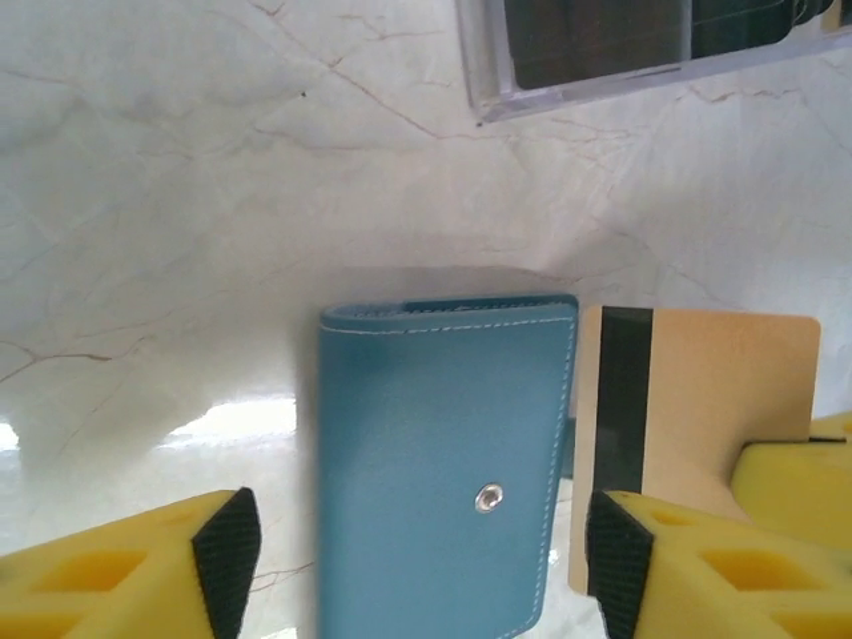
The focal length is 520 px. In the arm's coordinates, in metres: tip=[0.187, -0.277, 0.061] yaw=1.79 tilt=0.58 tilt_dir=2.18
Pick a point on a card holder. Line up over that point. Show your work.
Card holder: pixel (445, 392)
Going straight down, the gripper lands at: (345, 444)
Error right in the image ≈ 0.025 m
Error up in the image ≈ 0.009 m
Image right, in the arm's axes = (cos(yaw), sin(yaw)) = (cos(1.79), sin(1.79)) = (-0.217, 0.976)
Image up, in the arm's axes = (-sin(yaw), cos(yaw)) = (-0.976, -0.217)
Move = error right × image right + error up × image up = 0.025 × (-0.217, 0.976) + 0.009 × (-0.976, -0.217) = (-0.014, 0.022) m
Target = tip + move = (0.187, -0.277) + (-0.014, 0.022) = (0.173, -0.255) m
Distance to move = √((-0.014)² + 0.022²) = 0.026 m
Already lined up (within 0.02 m)? 0.026 ≥ 0.02, so no
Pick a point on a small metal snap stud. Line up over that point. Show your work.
Small metal snap stud: pixel (489, 498)
Going straight down, the gripper lands at: (345, 444)
Error right in the image ≈ 0.039 m
Error up in the image ≈ -0.026 m
Image right, in the arm's axes = (cos(yaw), sin(yaw)) = (cos(1.79), sin(1.79)) = (-0.217, 0.976)
Image up, in the arm's axes = (-sin(yaw), cos(yaw)) = (-0.976, -0.217)
Move = error right × image right + error up × image up = 0.039 × (-0.217, 0.976) + (-0.026) × (-0.976, -0.217) = (0.017, 0.044) m
Target = tip + move = (0.187, -0.277) + (0.017, 0.044) = (0.204, -0.233) m
Distance to move = √(0.017² + 0.044²) = 0.047 m
Already lined up (within 0.02 m)? 0.047 ≥ 0.02, so no
